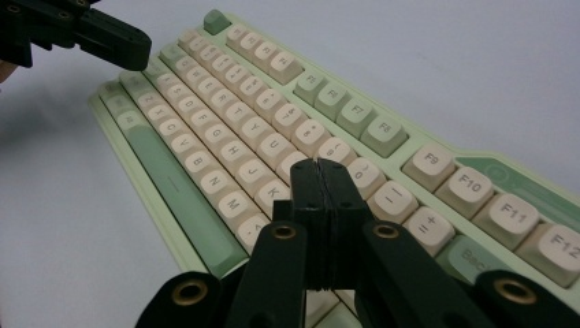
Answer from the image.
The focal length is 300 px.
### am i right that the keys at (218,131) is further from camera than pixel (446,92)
No

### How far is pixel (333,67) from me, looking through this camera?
24.6 centimeters

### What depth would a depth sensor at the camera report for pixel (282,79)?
19.8 centimeters

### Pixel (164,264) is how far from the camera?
16.8 centimeters

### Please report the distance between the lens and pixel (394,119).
15.8 centimeters

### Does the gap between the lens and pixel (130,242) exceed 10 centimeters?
Yes

